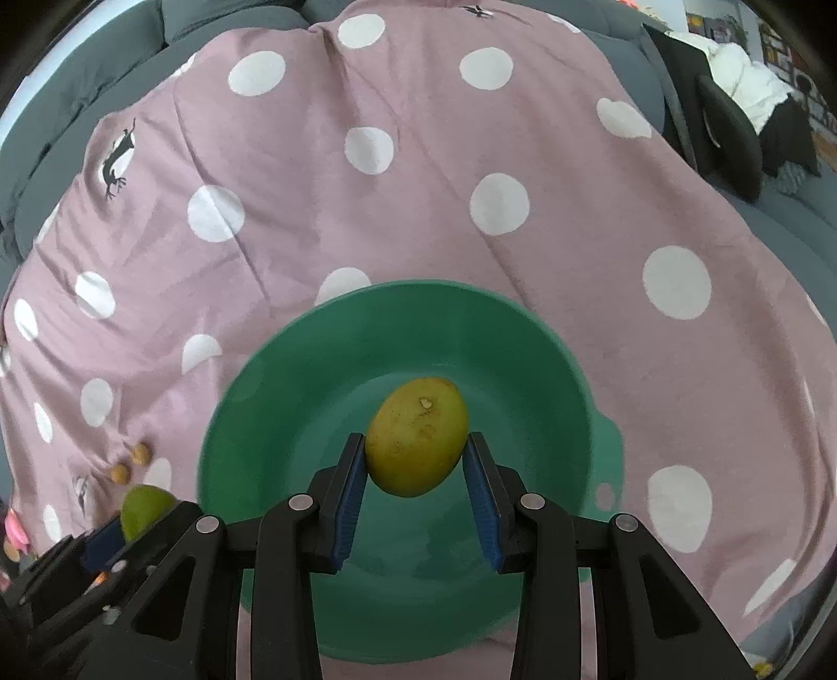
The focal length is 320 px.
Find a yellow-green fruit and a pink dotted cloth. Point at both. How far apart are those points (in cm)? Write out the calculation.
Yellow-green fruit: at (417, 435), depth ≈ 10.3 cm
Pink dotted cloth: at (428, 138), depth ≈ 31.1 cm
Difference across the image ≈ 28.0 cm
Depth difference = 31.1 - 10.3 = 20.8 cm
Straight-line distance = sqrt(difference across the image^2 + depth difference^2) = sqrt(28.0^2 + 20.8^2) = 34.9 cm
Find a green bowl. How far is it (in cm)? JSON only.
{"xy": [417, 591], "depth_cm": 14.8}
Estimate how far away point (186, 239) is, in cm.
27.7
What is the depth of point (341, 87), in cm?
28.8
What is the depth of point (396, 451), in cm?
10.3
